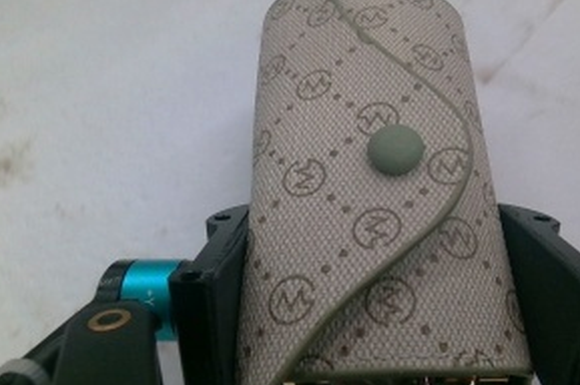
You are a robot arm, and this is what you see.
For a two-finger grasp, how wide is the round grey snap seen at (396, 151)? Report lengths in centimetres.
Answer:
1.0
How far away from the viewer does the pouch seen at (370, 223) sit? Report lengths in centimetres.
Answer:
7.7
